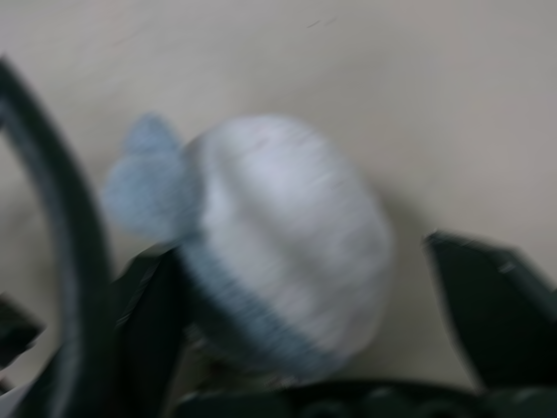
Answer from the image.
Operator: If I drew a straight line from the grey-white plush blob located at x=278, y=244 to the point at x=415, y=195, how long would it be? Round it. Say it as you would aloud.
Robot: eight centimetres
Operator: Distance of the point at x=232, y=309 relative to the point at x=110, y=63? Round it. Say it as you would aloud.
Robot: seventeen centimetres
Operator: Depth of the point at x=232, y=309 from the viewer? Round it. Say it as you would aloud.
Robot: eight centimetres
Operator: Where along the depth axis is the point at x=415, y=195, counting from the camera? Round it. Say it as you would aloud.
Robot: thirteen centimetres
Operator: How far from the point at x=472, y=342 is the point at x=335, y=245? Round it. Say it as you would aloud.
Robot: four centimetres
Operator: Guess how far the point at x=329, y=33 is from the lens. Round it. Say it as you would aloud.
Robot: eighteen centimetres
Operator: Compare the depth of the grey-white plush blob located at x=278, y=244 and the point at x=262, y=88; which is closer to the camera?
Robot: the grey-white plush blob located at x=278, y=244
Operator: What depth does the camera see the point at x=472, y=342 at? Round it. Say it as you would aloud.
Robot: eight centimetres
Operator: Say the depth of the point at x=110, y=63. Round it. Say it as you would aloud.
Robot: eighteen centimetres
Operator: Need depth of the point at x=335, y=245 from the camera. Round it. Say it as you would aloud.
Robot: eight centimetres
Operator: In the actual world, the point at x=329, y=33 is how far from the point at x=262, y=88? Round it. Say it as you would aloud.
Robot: five centimetres
